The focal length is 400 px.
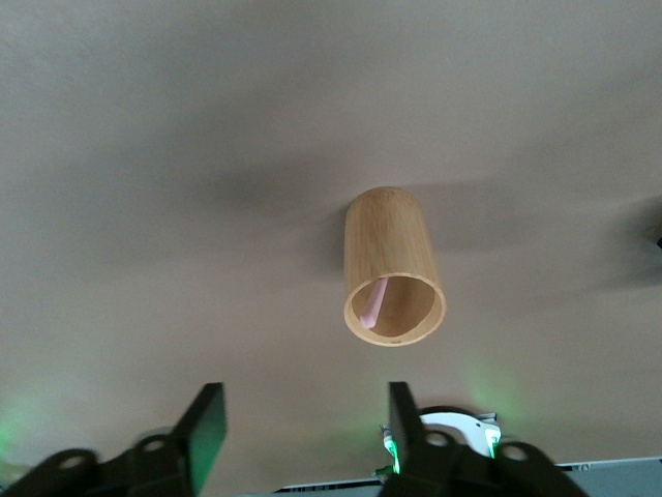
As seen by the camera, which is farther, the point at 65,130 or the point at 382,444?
the point at 382,444

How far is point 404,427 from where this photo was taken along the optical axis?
4.89 inches

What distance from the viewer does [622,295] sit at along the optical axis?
46.8 centimetres

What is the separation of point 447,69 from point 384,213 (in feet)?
0.415

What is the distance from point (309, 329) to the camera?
0.520 metres

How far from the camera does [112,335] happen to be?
0.537 meters

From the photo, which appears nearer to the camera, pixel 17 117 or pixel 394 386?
pixel 394 386

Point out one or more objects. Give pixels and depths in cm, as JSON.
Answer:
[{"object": "brown cup", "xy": [392, 264], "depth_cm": 29.6}, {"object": "pale-pink chopstick", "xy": [374, 300], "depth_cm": 35.9}]

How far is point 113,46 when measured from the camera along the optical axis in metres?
0.315

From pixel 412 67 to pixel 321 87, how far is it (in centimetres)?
7.5

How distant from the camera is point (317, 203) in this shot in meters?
0.402

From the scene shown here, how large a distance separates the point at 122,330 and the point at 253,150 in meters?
0.330

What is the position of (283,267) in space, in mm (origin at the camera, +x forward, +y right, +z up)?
(455, -56, -20)

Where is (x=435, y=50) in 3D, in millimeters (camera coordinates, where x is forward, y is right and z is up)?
(311, 80, 156)

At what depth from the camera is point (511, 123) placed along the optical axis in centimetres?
34.6

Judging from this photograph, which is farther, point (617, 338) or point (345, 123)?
point (617, 338)

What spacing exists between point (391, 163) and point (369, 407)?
419 millimetres

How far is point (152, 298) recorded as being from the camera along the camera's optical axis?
49.1cm
